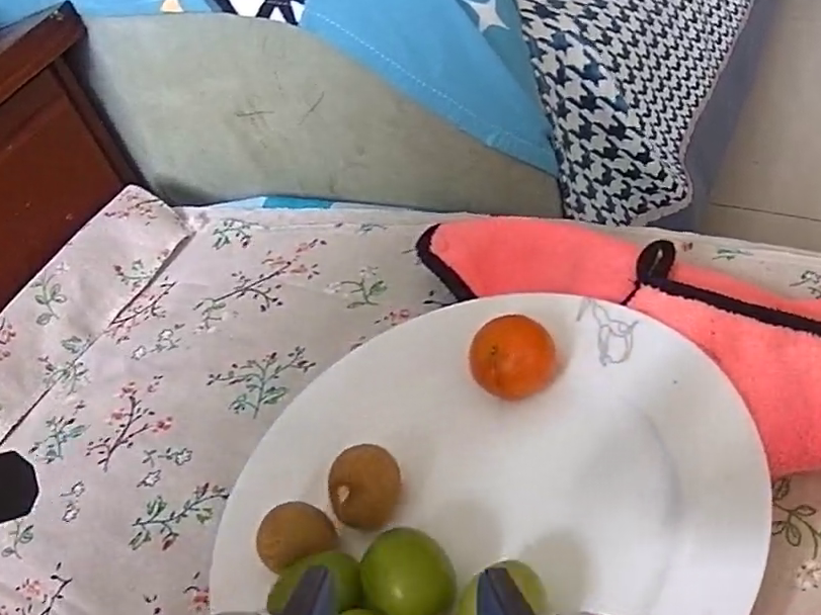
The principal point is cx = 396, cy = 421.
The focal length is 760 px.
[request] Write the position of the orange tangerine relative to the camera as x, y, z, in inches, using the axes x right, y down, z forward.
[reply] [1.7, -0.8, 10.8]
